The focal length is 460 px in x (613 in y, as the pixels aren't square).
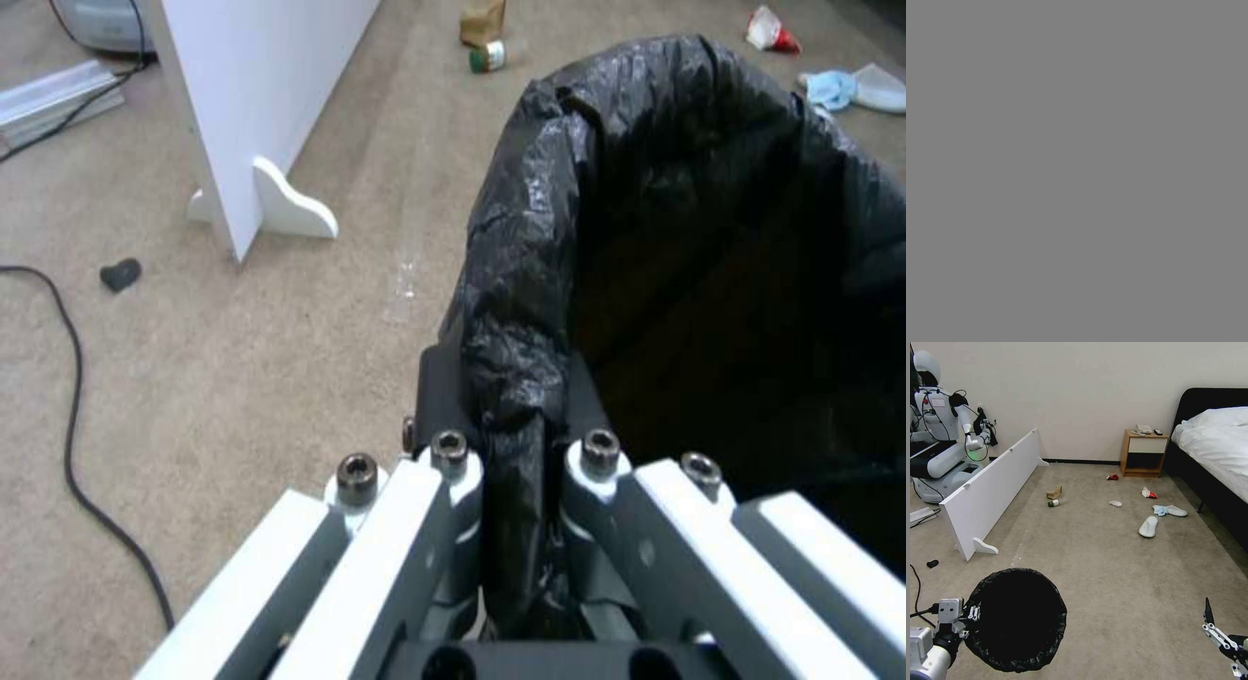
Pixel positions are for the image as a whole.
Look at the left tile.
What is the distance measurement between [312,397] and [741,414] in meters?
0.568

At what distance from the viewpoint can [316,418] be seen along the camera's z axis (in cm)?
63.3

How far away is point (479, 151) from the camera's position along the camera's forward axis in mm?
1026

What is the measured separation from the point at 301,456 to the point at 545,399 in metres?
0.559

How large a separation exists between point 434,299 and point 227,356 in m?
0.327

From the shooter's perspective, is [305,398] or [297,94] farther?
[297,94]

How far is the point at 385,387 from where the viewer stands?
66.7 centimetres

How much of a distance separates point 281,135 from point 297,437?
0.499 meters

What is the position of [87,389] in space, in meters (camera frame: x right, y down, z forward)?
(-0.526, 0.055, 0.652)

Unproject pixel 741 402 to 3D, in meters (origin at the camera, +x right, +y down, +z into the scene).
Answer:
(0.117, 0.020, 0.187)

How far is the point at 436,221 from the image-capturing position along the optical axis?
88.5 cm

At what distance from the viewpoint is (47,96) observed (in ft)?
3.401

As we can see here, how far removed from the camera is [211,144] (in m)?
0.677

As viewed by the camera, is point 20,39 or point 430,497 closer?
point 430,497

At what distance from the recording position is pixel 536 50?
134.2cm

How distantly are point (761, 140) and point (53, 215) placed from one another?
3.738 feet

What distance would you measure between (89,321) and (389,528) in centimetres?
86.5

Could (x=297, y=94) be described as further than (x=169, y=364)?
Yes

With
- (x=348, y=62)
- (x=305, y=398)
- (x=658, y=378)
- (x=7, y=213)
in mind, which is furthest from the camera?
(x=348, y=62)

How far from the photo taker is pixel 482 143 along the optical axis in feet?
3.436

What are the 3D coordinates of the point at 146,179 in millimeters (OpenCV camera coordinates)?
(-639, -248, 945)

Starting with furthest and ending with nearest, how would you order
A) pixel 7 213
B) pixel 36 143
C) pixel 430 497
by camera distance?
pixel 36 143
pixel 7 213
pixel 430 497

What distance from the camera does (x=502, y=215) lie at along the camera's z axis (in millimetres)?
113
